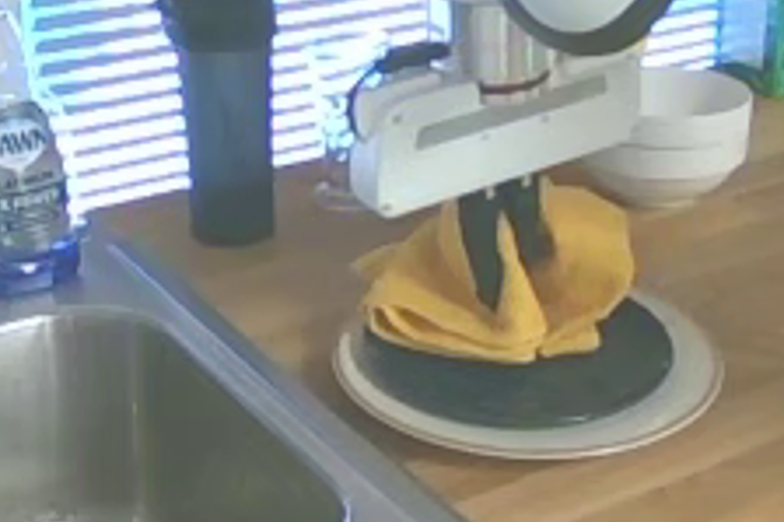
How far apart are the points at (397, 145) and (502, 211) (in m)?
0.107
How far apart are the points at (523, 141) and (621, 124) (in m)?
0.077
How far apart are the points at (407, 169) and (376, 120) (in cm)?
3.9
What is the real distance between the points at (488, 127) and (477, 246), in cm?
9.8
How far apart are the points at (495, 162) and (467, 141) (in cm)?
2.8
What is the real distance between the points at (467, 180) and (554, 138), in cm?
6.6
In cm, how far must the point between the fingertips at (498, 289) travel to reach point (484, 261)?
2.9
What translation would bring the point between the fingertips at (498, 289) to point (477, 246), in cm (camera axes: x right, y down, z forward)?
-1.7, -2.8, -1.9
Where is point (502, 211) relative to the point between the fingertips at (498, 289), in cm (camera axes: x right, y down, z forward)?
-0.4, -5.0, -4.3
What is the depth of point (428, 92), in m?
0.817
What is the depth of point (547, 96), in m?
0.863
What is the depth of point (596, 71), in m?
0.873
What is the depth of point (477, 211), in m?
0.889
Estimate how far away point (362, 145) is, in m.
0.830
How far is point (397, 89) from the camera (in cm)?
81.6
